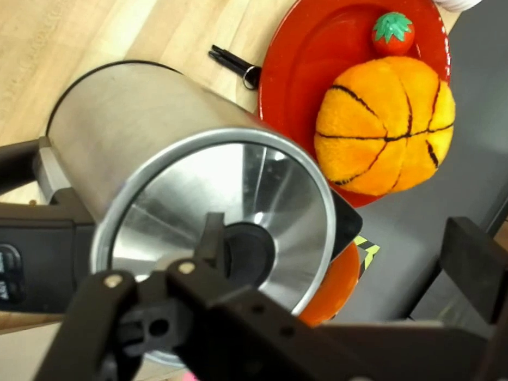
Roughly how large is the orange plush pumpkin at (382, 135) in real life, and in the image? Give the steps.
Physical span ≈ 13.8 cm
Endpoints: (375, 195), (393, 57)
Span in pixels = √((393 - 375)² + (195 - 57)²) = 139 px
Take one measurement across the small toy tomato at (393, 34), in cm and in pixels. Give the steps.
Physical span ≈ 4.2 cm
Endpoints: (373, 34), (414, 34)
Span in pixels = 414 - 373 = 41 px
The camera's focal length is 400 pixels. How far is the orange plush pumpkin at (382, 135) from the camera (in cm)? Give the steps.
Depth = focal length · physical span / span in pixels = 400 · 13.8 / 139 = 39.7 cm
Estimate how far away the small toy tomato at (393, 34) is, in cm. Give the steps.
Depth = focal length · physical span / span in pixels = 400 · 4.2 / 41 = 41.0 cm
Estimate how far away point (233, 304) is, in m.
0.093
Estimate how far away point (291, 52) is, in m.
0.394
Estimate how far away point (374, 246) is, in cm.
222.0
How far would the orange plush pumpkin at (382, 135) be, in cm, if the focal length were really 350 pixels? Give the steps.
Depth = focal length · physical span / span in pixels = 350 · 13.8 / 139 = 34.7 cm
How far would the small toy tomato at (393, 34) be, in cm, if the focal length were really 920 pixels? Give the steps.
Depth = focal length · physical span / span in pixels = 920 · 4.2 / 41 = 94.2 cm
